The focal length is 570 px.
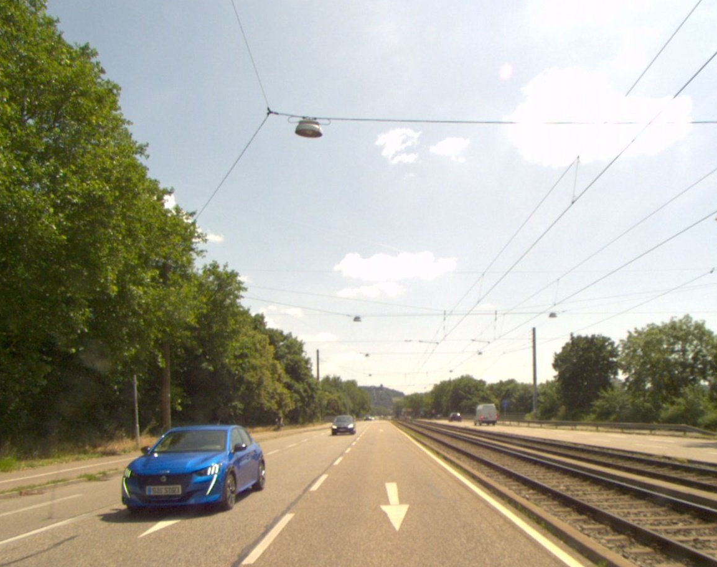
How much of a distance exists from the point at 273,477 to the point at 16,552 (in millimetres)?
8605

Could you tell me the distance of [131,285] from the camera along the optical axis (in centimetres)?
2414

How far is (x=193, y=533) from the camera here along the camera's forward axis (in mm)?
7886

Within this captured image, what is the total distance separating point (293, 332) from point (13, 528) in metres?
67.4

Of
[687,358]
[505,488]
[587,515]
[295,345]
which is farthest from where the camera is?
[295,345]

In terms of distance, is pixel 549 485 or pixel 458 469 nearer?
pixel 549 485

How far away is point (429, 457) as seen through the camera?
18.8 meters

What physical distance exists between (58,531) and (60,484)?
683cm

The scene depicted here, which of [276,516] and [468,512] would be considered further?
[276,516]

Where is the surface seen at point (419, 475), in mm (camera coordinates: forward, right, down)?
(13638, 1557, 4794)

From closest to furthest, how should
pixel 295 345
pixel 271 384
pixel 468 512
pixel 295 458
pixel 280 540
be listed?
1. pixel 280 540
2. pixel 468 512
3. pixel 295 458
4. pixel 271 384
5. pixel 295 345

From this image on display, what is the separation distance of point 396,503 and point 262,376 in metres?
42.0

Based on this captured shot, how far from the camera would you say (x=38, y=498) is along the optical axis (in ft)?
41.5

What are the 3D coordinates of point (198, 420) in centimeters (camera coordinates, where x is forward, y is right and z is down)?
(4035, -1156, 983)

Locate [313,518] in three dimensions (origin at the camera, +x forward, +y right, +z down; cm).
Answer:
(855, -73, 371)

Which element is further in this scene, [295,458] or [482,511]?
[295,458]

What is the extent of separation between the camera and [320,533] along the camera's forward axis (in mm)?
7439

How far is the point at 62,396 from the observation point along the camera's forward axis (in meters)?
25.8

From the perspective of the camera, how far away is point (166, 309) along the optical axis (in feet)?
88.6

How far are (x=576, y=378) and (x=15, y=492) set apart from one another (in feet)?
198

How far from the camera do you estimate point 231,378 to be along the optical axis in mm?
40320

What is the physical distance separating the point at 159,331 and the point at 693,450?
23.4 meters

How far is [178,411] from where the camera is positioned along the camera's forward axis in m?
39.1
